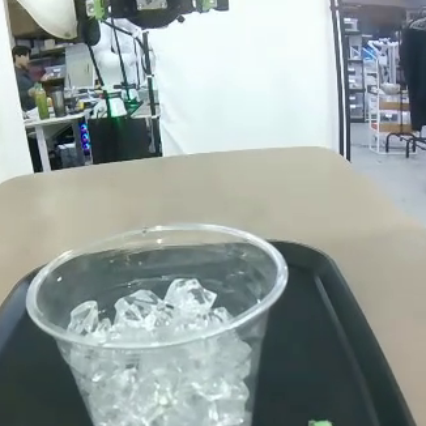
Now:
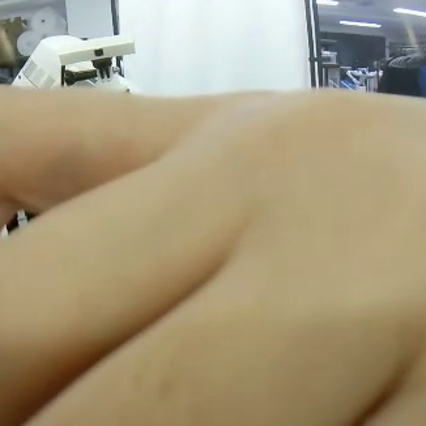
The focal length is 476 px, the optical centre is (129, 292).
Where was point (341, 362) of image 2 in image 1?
out of view
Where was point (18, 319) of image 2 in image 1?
out of view
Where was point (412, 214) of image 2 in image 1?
out of view
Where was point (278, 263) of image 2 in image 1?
out of view
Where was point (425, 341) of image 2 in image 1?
out of view
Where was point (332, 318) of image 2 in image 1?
out of view
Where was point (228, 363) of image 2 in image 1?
out of view
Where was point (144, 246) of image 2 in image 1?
out of view
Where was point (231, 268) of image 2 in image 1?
out of view
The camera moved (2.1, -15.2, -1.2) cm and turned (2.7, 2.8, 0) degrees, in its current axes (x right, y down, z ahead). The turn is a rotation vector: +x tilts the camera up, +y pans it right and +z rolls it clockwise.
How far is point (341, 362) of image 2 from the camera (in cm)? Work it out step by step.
Match in image 1: out of view, so can't triangulate
Estimated depth: about 5.6 cm
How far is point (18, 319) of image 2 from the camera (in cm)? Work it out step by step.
Match in image 1: out of view, so can't triangulate
Estimated depth: about 5.6 cm
